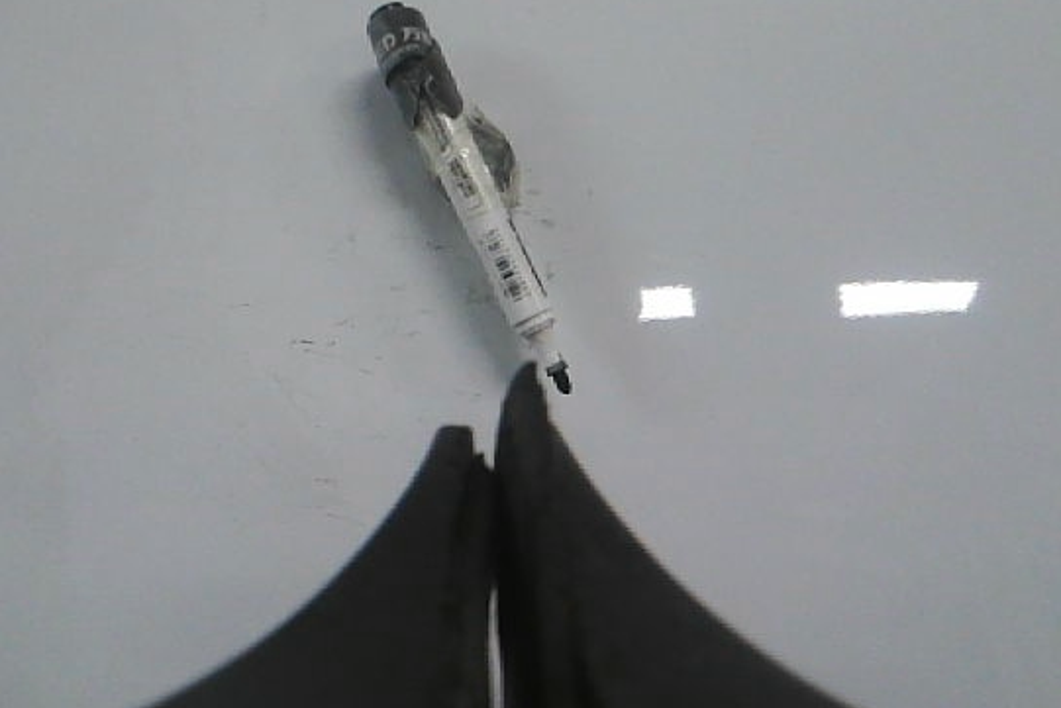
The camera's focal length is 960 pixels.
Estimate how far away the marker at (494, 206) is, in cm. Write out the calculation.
Real span ≈ 11.5 cm
Endpoints: (390, 4), (554, 321)
Span in pixels = √((554 - 390)² + (321 - 4)²) = 357 px
Depth = focal length · real span / span in pixels = 960 · 11.5 / 357 = 30.9 cm
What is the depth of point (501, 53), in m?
0.337
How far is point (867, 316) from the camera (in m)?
0.318
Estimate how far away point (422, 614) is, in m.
0.076
